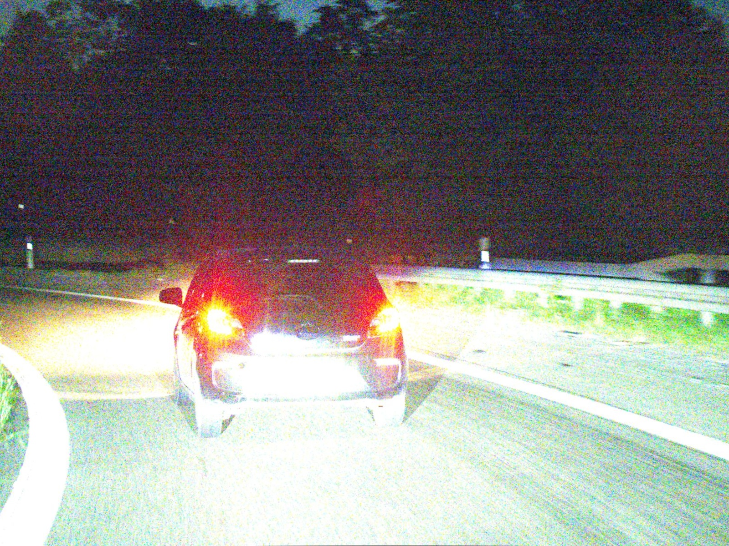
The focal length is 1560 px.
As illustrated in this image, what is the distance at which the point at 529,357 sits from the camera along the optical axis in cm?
1967

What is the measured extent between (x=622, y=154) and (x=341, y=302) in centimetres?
1957

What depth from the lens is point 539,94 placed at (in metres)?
31.4

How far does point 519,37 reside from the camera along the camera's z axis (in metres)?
30.9

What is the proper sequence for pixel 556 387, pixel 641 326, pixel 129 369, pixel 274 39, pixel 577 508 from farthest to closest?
1. pixel 274 39
2. pixel 641 326
3. pixel 129 369
4. pixel 556 387
5. pixel 577 508

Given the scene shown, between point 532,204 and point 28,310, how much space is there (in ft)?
34.7

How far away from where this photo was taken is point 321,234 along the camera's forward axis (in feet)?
253

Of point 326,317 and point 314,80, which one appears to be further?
point 314,80

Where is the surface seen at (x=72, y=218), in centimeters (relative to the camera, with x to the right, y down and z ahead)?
(-1359, -253, 7290)

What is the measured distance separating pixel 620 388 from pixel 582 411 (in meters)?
1.91

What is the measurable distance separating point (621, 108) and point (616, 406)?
55.1 feet

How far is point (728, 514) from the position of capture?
9180 mm

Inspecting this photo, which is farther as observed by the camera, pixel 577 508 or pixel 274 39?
pixel 274 39

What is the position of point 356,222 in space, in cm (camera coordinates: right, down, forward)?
(-40, -246, 7666)

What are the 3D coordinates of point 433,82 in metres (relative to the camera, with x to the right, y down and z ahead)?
(1.51, -4.15, 34.17)

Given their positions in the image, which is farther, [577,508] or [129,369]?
[129,369]

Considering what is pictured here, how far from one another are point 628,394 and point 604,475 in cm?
492

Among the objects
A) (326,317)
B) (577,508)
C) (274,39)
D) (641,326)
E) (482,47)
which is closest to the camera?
(577,508)

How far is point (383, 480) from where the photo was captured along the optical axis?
10708 millimetres

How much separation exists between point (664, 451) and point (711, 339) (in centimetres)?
843

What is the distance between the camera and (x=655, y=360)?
18.9 m

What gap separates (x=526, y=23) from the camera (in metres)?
35.7

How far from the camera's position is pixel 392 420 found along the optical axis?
10998 millimetres
